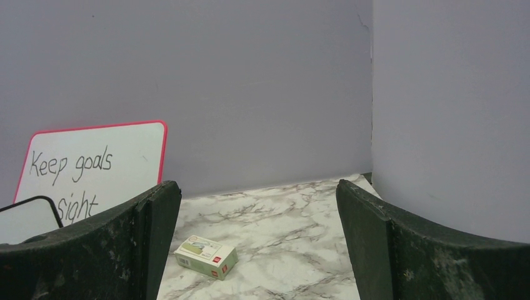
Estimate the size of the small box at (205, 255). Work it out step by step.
True span ≈ 11.7 cm
Edges: (179, 247), (234, 265)
Apparent span = √((234 - 179)² + (265 - 247)²) = 58 px
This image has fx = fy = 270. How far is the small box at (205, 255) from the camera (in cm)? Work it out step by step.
Distance from the camera = focal length · true span / apparent span = 270 · 11.7 / 58 = 54.5 cm
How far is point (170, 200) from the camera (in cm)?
13.1
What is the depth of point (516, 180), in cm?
33.8
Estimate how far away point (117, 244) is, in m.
0.088
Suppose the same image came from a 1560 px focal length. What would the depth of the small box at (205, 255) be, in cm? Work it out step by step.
Distance from the camera = focal length · true span / apparent span = 1560 · 11.7 / 58 = 314.7 cm
